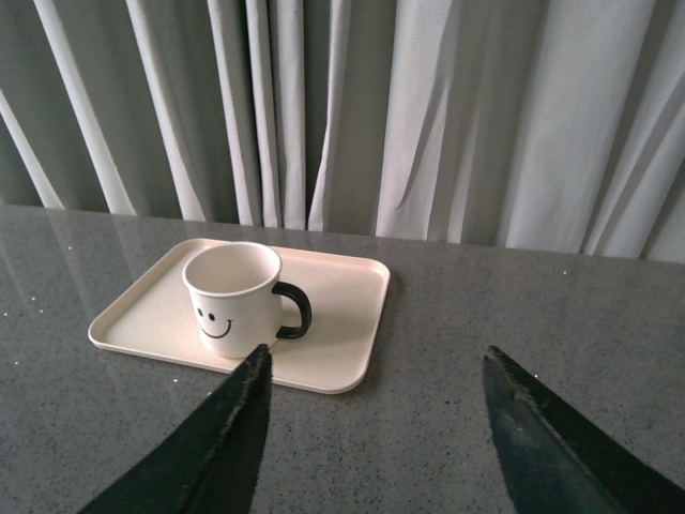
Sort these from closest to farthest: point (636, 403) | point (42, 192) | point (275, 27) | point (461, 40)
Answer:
point (636, 403)
point (461, 40)
point (275, 27)
point (42, 192)

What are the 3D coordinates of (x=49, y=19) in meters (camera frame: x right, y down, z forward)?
(-0.384, -0.317, 0.553)

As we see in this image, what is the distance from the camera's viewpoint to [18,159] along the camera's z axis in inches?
28.72

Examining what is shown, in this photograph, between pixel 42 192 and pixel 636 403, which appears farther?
pixel 42 192

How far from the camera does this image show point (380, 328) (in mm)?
479

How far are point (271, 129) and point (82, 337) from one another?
34.9cm

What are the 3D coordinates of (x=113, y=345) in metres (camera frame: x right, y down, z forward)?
(-0.246, 0.089, 0.454)

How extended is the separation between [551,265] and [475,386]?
268mm

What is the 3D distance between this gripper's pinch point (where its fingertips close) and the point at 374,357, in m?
0.350

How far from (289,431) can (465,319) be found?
238 mm

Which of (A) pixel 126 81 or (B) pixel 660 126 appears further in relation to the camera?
(A) pixel 126 81

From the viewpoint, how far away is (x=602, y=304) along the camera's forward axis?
51.4 centimetres

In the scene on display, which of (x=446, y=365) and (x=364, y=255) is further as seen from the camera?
(x=364, y=255)

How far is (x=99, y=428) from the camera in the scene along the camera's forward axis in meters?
0.368

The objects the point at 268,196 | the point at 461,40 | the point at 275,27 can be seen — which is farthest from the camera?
the point at 268,196

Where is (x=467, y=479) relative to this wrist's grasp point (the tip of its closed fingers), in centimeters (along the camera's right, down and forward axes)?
(8.9, 14.6, 22.8)

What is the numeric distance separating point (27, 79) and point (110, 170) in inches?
6.71

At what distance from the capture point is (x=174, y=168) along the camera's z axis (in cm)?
65.9

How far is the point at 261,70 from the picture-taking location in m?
0.538

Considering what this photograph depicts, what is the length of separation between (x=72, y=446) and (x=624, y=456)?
16.32 inches

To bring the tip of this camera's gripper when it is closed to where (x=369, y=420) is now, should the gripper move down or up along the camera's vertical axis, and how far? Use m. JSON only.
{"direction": "down", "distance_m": 0.117}

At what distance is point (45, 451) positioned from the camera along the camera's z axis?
35.0cm

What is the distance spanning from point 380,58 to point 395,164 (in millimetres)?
132

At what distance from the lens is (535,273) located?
1.874 ft

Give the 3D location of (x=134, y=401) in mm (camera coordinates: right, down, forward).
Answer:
(-194, 129, 394)

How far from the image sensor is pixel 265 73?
1.783 ft

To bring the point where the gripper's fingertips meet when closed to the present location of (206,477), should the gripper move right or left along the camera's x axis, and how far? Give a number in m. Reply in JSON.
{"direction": "left", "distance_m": 0.028}
